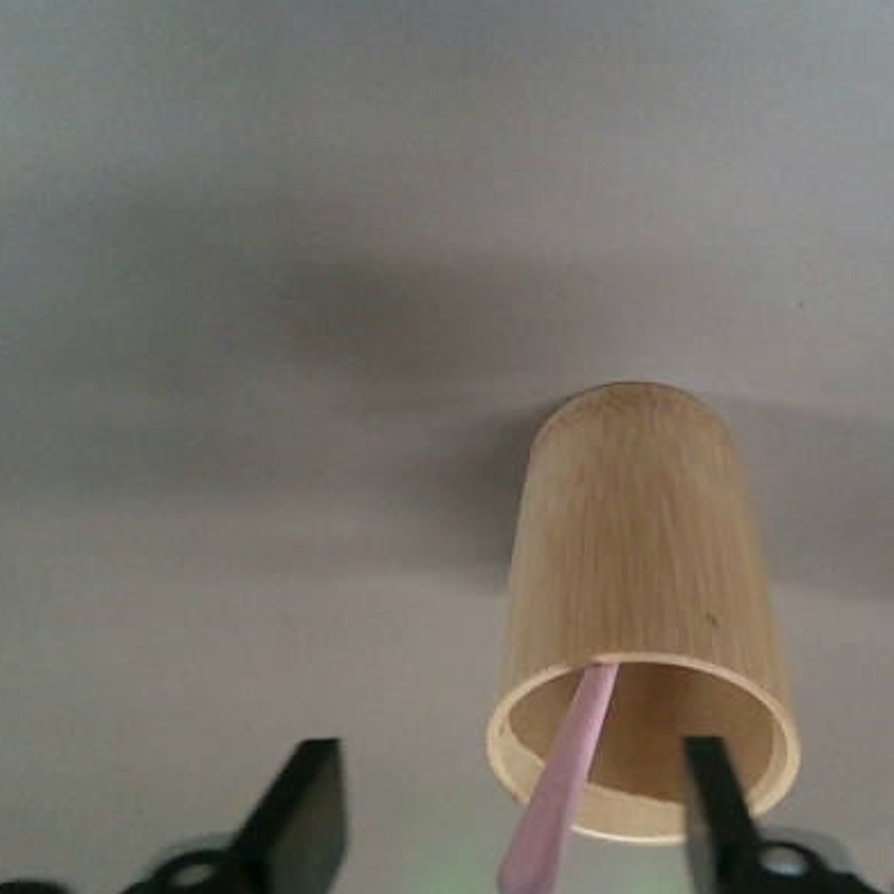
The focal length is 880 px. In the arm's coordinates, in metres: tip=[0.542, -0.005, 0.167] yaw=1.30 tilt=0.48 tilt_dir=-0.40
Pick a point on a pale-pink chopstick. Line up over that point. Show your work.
Pale-pink chopstick: at (533, 856)
Spot straight below the gripper: (513, 769)
Gap right in the image ≈ 0.006 m
Gap up in the image ≈ 0.008 m, after correcting for the viewing angle (in raw pixels, the point is below the landing spot)
Image right, in the arm's axes = (cos(yaw), sin(yaw)) = (cos(1.30), sin(1.30)) = (0.267, 0.964)
Image up, in the arm's axes = (-sin(yaw), cos(yaw)) = (-0.964, 0.267)
Move = gap right × image right + gap up × image up = 0.006 × (0.267, 0.964) + 0.008 × (-0.964, 0.267) = (-0.006, 0.008) m
Goal = tip + move = (0.542, -0.005) + (-0.006, 0.008) = (0.536, 0.003) m
Distance to move = √((-0.006)² + 0.008²) = 0.010 m
Lined up to begin with (within 0.02 m)? 0.010 < 0.02, so yes
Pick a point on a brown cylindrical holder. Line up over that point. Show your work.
Brown cylindrical holder: at (640, 558)
Spot straight below the gripper: (513, 769)
Gap right in the image ≈ 0.024 m
Gap up in the image ≈ -0.012 m, after correcting for the viewing angle (in raw pixels, the point is above the landing spot)
Image right, in the arm's axes = (cos(yaw), sin(yaw)) = (cos(1.30), sin(1.30)) = (0.267, 0.964)
Image up, in the arm's axes = (-sin(yaw), cos(yaw)) = (-0.964, 0.267)
Move = gap right × image right + gap up × image up = 0.024 × (0.267, 0.964) + (-0.012) × (-0.964, 0.267) = (0.018, 0.020) m
Goal = tip + move = (0.542, -0.005) + (0.018, 0.020) = (0.560, 0.015) m
Distance to move = √(0.018² + 0.020²) = 0.027 m
Lined up to begin with (within 0.02 m)? 0.027 ≥ 0.02, so no
